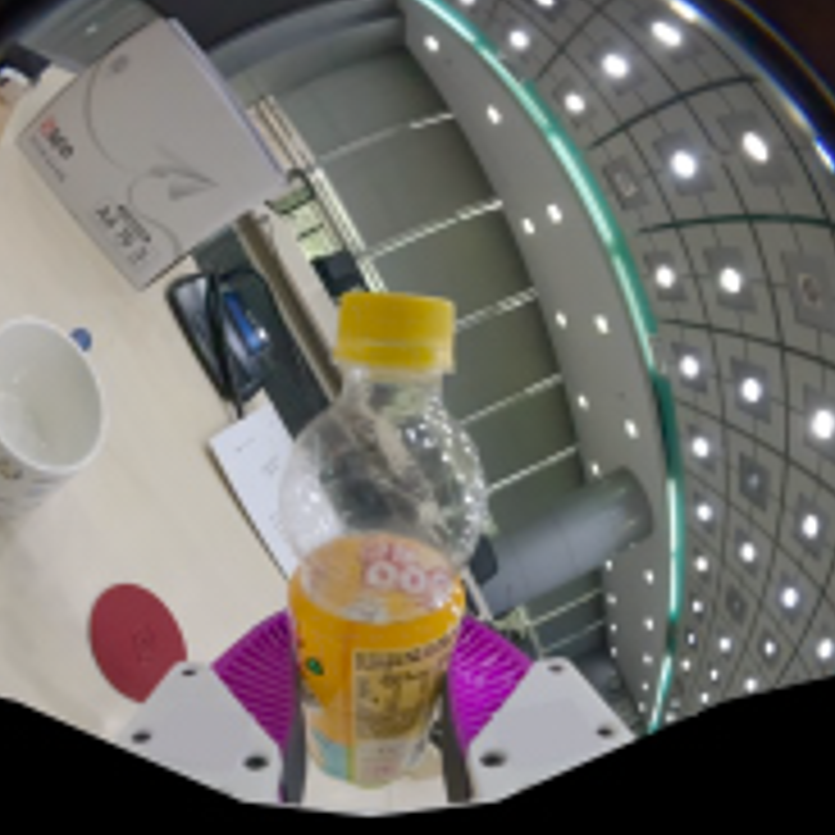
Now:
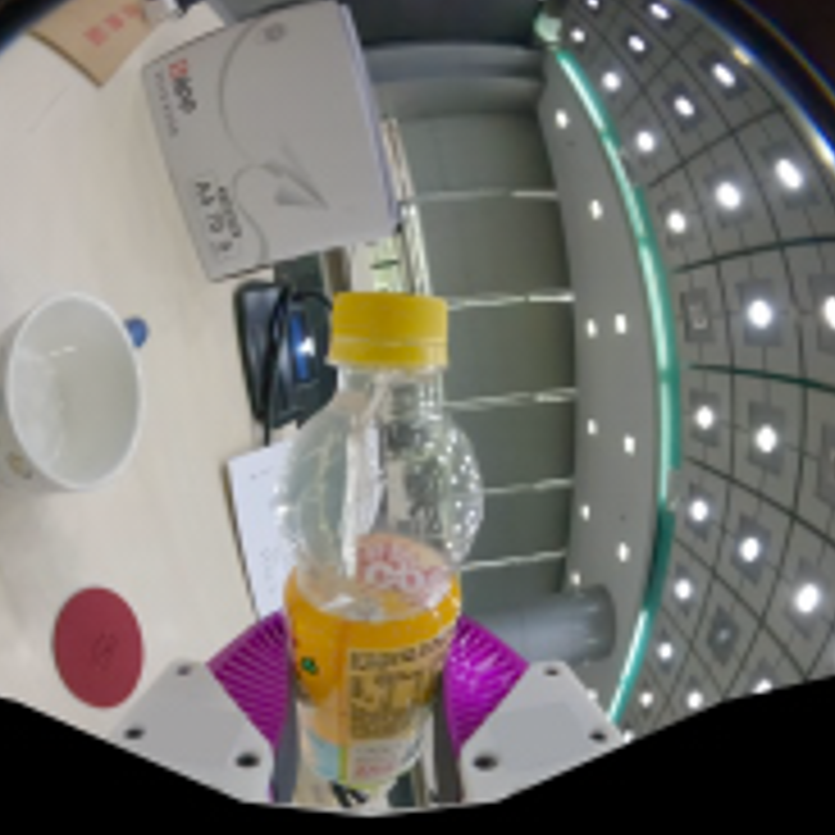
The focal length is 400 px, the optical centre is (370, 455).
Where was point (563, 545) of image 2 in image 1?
[572, 439]
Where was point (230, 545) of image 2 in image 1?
[236, 517]
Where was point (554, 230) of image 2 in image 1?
[461, 146]
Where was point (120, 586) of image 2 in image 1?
[144, 579]
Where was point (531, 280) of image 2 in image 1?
[456, 200]
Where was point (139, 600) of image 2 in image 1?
[165, 589]
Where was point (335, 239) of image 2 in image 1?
[236, 209]
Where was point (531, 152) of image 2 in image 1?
[414, 83]
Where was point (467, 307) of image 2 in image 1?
[403, 246]
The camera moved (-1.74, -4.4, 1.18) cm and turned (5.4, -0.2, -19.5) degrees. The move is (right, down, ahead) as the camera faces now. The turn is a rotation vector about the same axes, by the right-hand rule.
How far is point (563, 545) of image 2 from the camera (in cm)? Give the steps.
Same point in image 1: (572, 439)
Lens distortion: too large to triangulate
Depth by eye ≈ 586.5 cm
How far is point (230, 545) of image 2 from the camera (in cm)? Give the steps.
Same point in image 1: (236, 517)
Lens distortion: too large to triangulate
Depth by eye ≈ 41.6 cm
